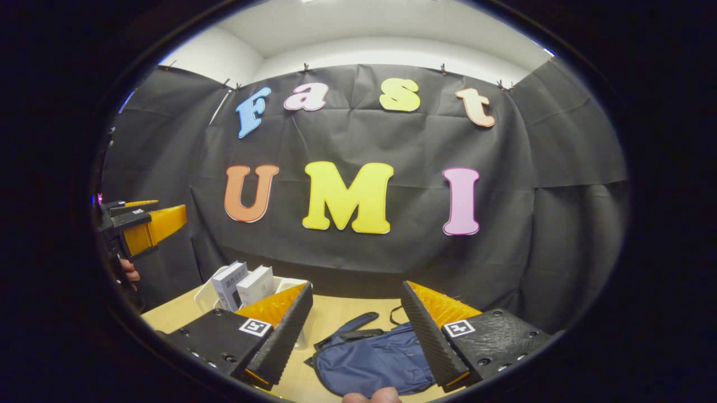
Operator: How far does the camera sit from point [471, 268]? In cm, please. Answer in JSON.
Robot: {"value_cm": 68}
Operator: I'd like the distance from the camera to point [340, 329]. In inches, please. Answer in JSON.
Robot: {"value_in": 21}
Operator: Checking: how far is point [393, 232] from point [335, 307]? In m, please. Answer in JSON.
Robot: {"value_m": 0.44}
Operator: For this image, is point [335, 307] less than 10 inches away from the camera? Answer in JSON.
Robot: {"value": false}
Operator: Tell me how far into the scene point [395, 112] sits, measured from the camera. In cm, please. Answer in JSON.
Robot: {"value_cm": 69}
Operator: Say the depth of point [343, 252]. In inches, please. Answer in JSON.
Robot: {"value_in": 29}
